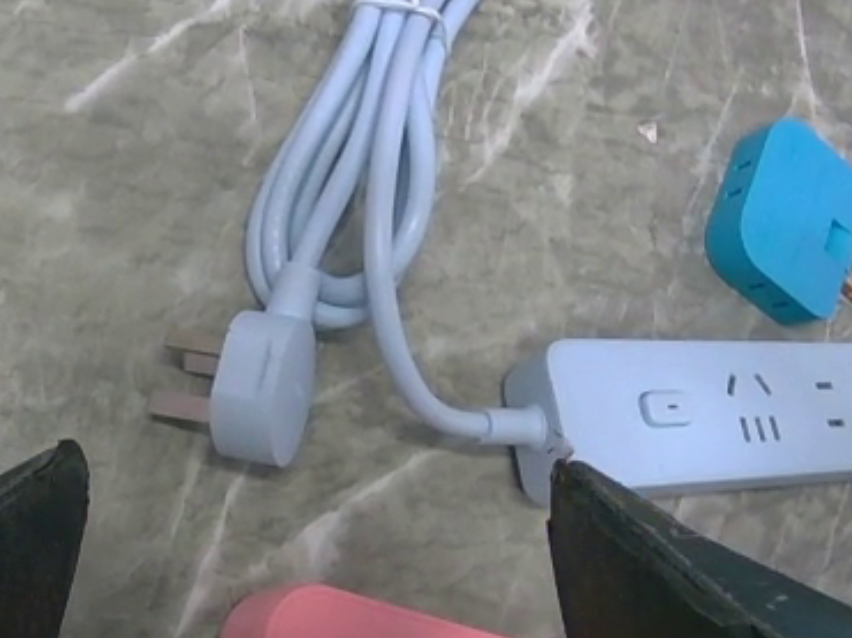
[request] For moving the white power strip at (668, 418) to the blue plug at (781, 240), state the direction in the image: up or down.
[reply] up
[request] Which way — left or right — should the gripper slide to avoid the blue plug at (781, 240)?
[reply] left
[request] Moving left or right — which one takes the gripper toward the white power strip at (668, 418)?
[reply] right
